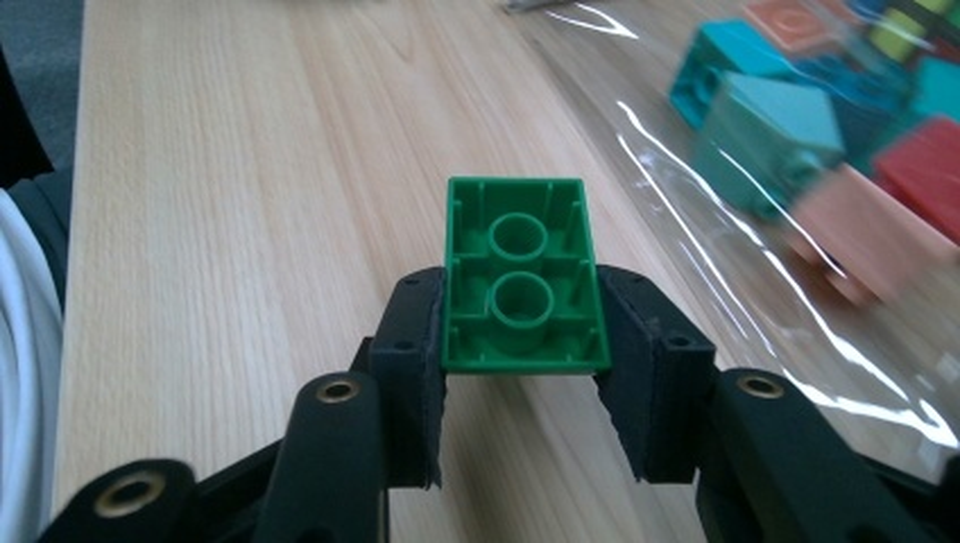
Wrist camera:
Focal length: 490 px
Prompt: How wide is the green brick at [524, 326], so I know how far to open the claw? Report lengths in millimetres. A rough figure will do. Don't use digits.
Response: Twenty-eight millimetres

